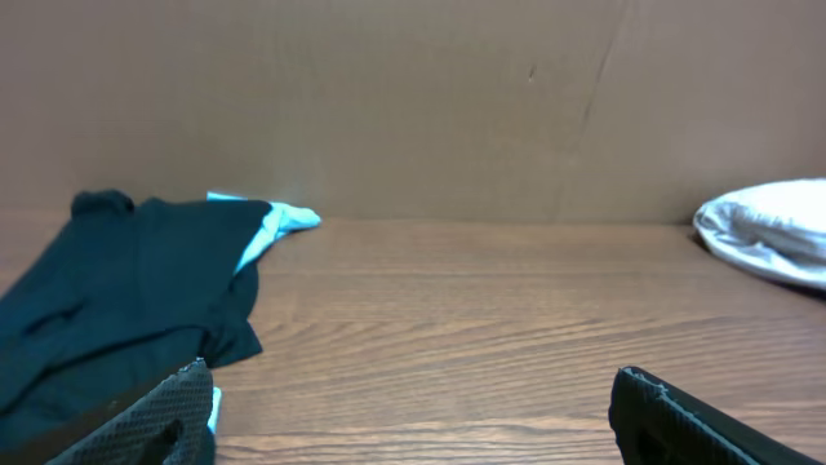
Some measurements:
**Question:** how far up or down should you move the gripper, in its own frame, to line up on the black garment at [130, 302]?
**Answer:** down 136 mm

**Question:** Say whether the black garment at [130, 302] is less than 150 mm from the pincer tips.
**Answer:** no

